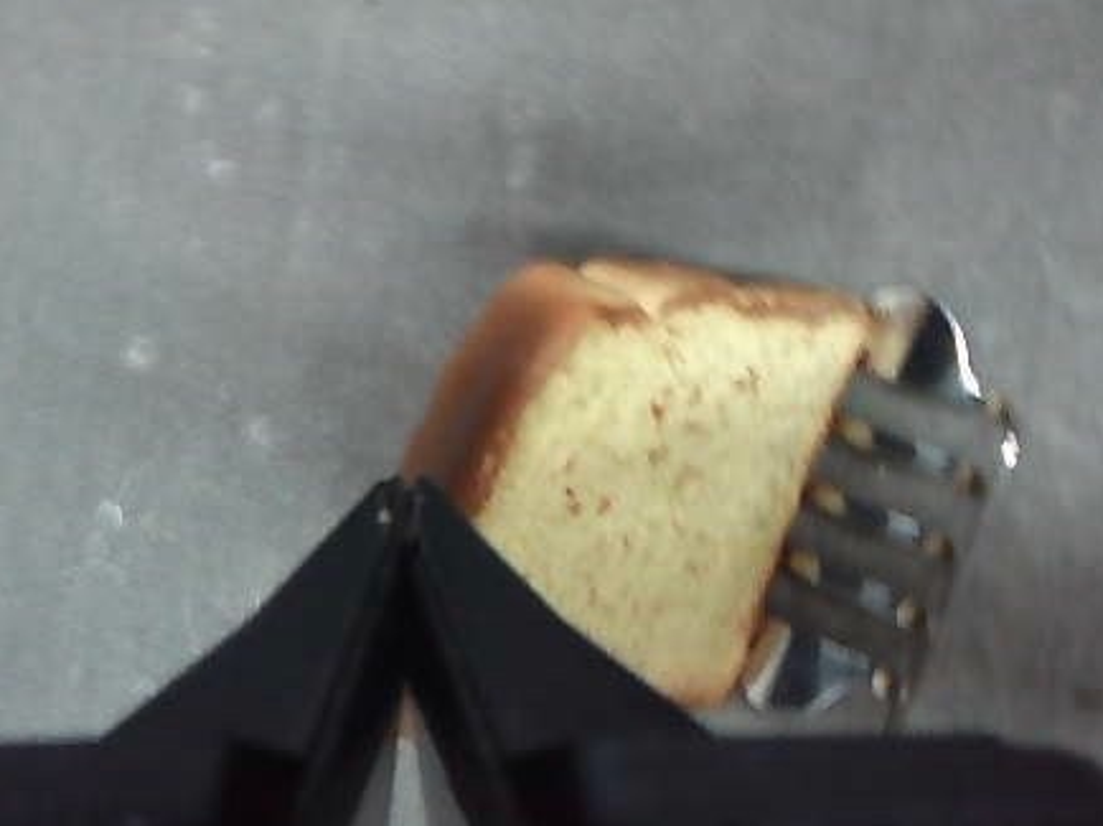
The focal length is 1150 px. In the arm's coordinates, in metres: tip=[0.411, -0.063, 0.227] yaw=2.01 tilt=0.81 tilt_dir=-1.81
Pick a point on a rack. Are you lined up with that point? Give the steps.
Rack: pixel (867, 540)
Where the gripper would land if lowered straight down: (929, 457)
Offset right in the picture ~ -0.016 m
Offset up in the picture ~ -0.021 m
Picture right, in the arm's axes = (cos(yaw), sin(yaw)) = (cos(2.01), sin(2.01)) = (-0.425, 0.905)
Picture up, in the arm's axes = (-sin(yaw), cos(yaw)) = (-0.905, -0.425)
Move = offset right * picture right + offset up * picture up = -0.016 * (-0.425, 0.905) + (-0.021) * (-0.905, -0.425) = (0.026, -0.006) m
Goal = tip + move = (0.411, -0.063) + (0.026, -0.006) = (0.437, -0.069) m
Distance to move = sqrt(0.026**2 + (-0.006)**2) = 0.027 m
Lined up (within 0.02 m)? 0.027 >= 0.02, so no
